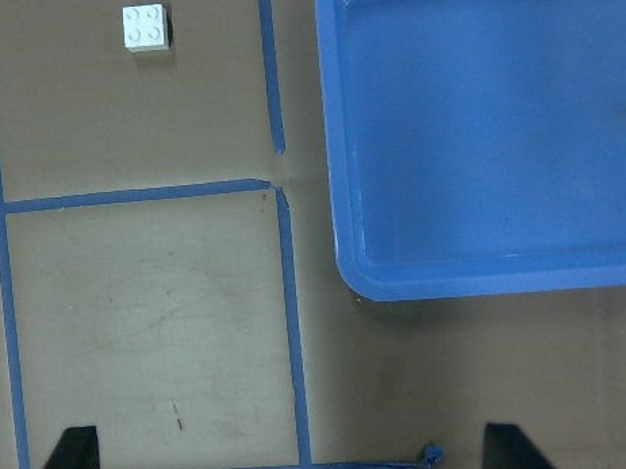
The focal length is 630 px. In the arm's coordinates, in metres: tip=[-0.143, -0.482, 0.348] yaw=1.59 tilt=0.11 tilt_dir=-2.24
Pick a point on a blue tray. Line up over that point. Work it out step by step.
Blue tray: pixel (499, 68)
Where the gripper would land: (299, 261)
Error right in the picture ≈ 0.158 m
Error up in the picture ≈ 0.154 m
Picture right, in the arm's axes = (cos(yaw), sin(yaw)) = (cos(1.59), sin(1.59)) = (-0.019, 1.000)
Picture up, in the arm's axes = (-sin(yaw), cos(yaw)) = (-1.000, -0.019)
Move = error right × picture right + error up × picture up = 0.158 × (-0.019, 1.000) + 0.154 × (-1.000, -0.019) = (-0.157, 0.155) m
New position = tip + move = (-0.143, -0.482) + (-0.157, 0.155) = (-0.300, -0.327) m
Distance to move = √((-0.157)² + 0.155²) = 0.221 m
Lined up to begin with (within 0.02 m)? 0.221 ≥ 0.02, so no
